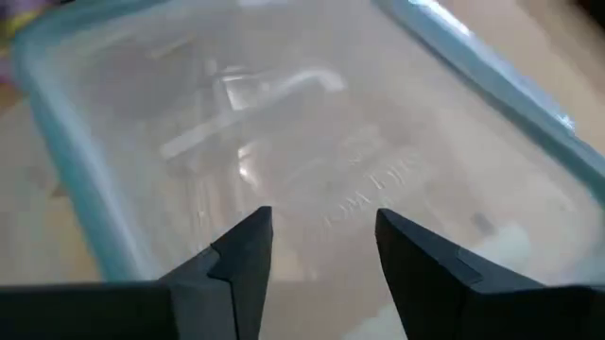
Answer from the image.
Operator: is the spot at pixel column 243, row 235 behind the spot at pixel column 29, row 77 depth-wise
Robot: Nope
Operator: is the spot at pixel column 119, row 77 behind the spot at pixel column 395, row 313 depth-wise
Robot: Yep
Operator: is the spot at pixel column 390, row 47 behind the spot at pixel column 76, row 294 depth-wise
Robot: Yep
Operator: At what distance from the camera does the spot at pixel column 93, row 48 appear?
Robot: It's roughly 228 mm from the lens.
